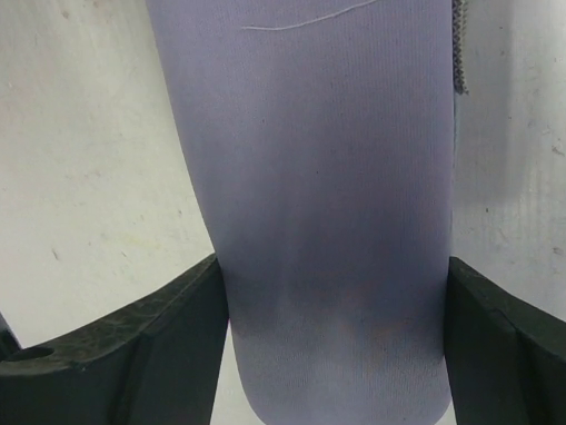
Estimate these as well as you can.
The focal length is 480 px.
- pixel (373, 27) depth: 94 millimetres.
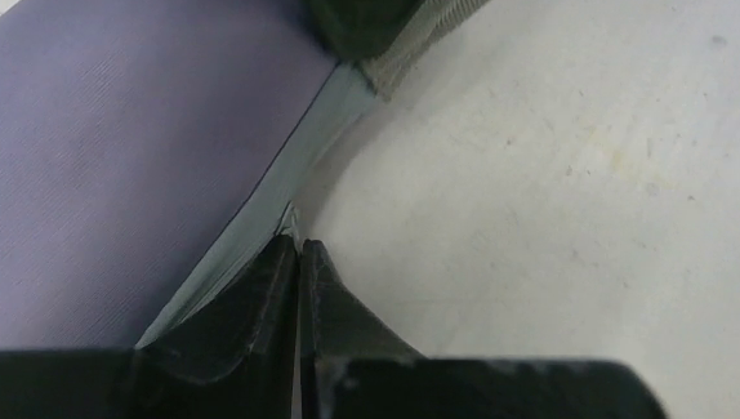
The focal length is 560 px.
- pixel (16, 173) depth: 93 millimetres.
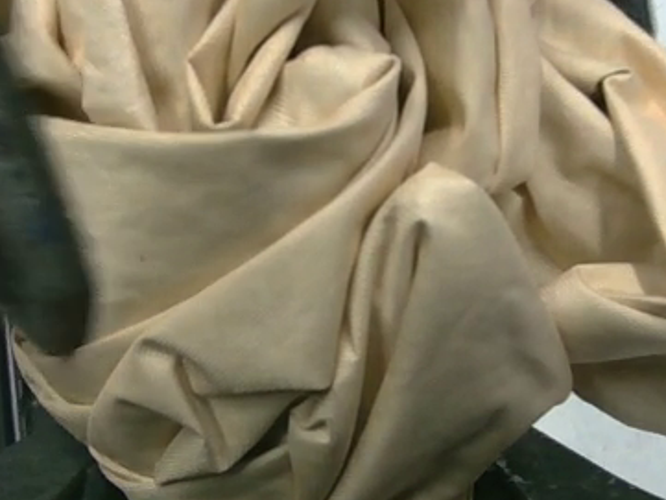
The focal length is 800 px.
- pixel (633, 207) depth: 86 millimetres.
